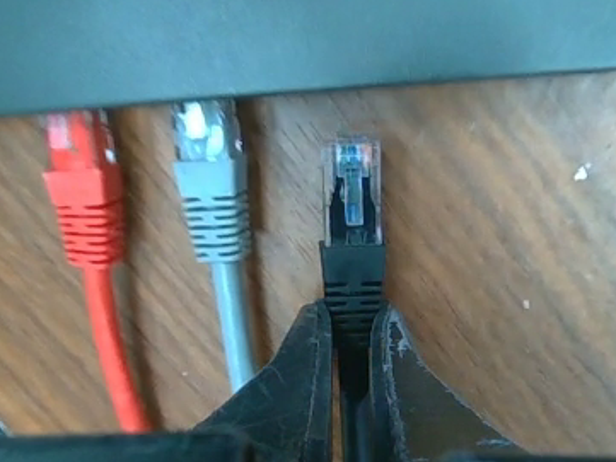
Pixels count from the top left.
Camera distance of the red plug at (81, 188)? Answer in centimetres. Close to 14.8 centimetres.
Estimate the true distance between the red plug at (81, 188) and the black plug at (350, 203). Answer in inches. It's about 2.3 inches.
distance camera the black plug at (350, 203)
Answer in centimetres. About 13.3 centimetres.
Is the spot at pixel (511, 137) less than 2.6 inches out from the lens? no
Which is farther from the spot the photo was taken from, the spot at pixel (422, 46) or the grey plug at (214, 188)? That would be the grey plug at (214, 188).
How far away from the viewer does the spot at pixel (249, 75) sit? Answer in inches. 4.6 inches.
